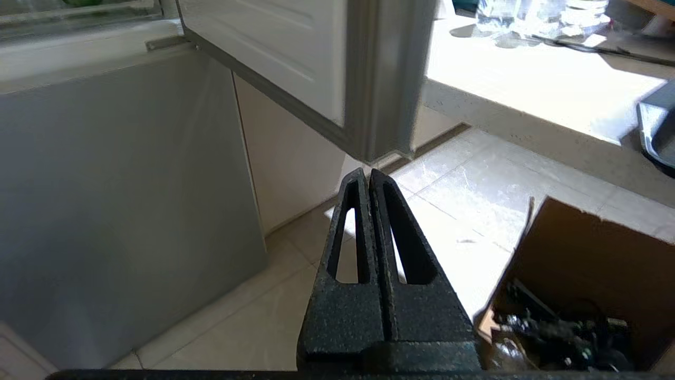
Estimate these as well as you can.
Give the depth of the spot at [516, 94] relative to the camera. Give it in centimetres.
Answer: Estimated at 41.0 centimetres.
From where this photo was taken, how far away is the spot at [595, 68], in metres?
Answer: It's roughly 0.467 metres from the lens.
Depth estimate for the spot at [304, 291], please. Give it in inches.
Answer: It's roughly 45.0 inches from the lens.
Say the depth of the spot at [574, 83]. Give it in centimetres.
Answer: 43.3 centimetres from the camera.
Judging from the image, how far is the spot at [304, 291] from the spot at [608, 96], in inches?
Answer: The distance is about 38.2 inches.
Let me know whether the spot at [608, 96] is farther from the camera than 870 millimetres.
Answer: no
